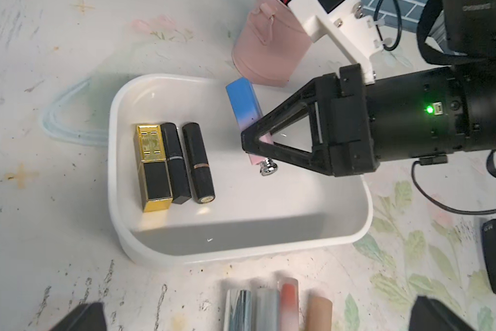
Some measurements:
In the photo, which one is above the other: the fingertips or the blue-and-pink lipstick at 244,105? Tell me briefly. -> The blue-and-pink lipstick at 244,105 appears above the fingertips in the photo.
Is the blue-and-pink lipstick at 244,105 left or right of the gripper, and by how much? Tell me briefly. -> My estimate is 0.9 centimeters to the left.
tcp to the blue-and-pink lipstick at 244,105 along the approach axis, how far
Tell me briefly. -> That'd be 16.7 centimeters.
